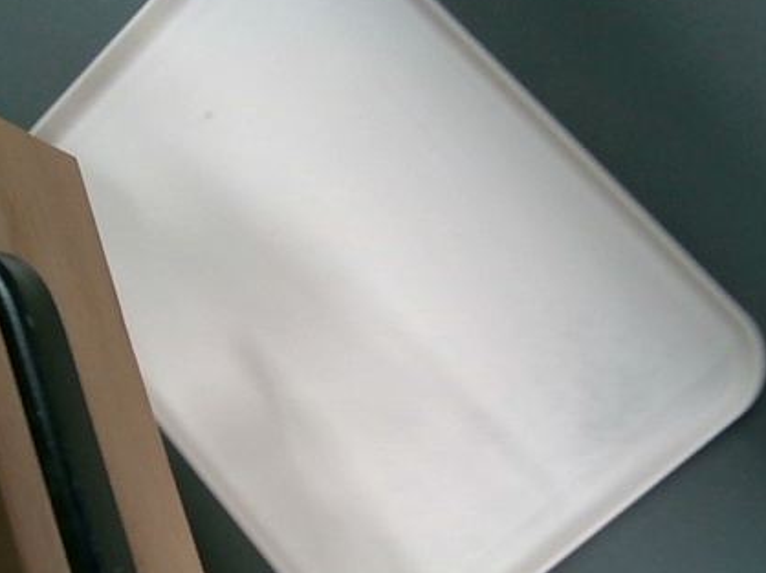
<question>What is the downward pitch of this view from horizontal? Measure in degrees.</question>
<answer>79</answer>
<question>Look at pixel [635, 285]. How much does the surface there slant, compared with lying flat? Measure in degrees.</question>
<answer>0</answer>
